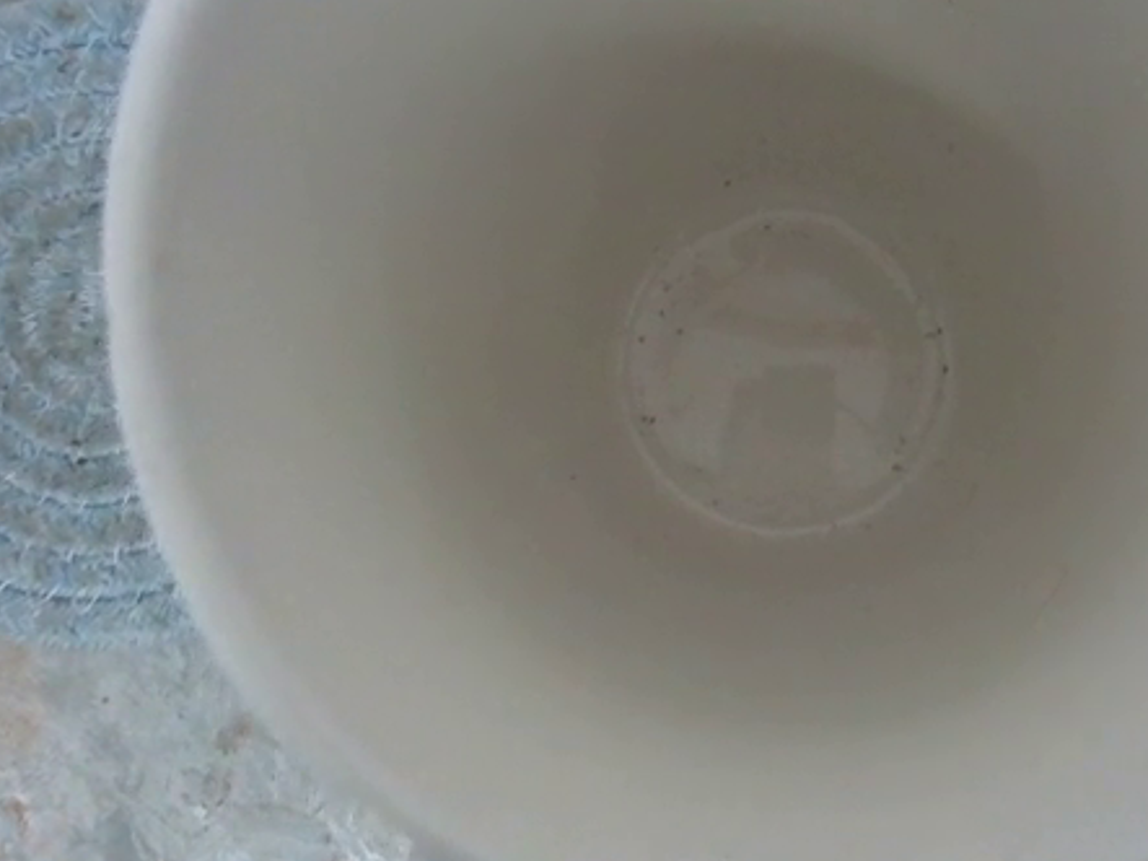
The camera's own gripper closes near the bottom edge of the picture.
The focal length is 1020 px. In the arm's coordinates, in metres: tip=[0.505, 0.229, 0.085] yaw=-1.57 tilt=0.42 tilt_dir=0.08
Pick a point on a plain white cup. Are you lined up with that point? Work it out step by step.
Plain white cup: at (822, 387)
Where the gripper would land: (755, 671)
Offset right in the picture ≈ 0.010 m
Offset up in the picture ≈ 0.046 m
Picture right, in the arm's axes = (cos(yaw), sin(yaw)) = (cos(-1.57), sin(-1.57)) = (0.001, -1.000)
Picture up, in the arm's axes = (-sin(yaw), cos(yaw)) = (1.000, 0.001)
Move = offset right × picture right + offset up × picture up = 0.010 × (0.001, -1.000) + 0.046 × (1.000, 0.001) = (0.046, -0.010) m
New position = tip + move = (0.505, 0.229) + (0.046, -0.010) = (0.551, 0.219) m
Length of the move = √(0.046² + (-0.010)²) = 0.047 m
Lined up (within 0.02 m)? 0.047 ≥ 0.02, so no
